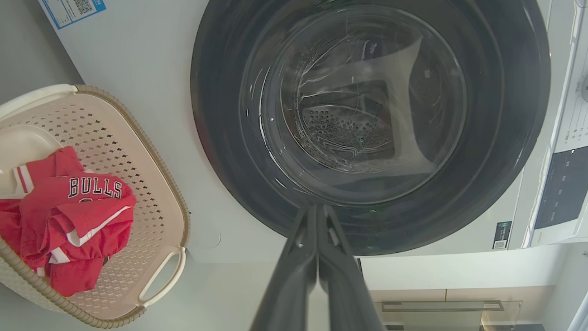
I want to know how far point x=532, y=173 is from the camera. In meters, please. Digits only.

0.316

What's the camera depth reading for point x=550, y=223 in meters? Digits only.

0.361

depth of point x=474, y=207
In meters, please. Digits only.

0.328

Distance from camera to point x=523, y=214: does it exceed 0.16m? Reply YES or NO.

YES

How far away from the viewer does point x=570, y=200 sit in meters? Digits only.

0.336

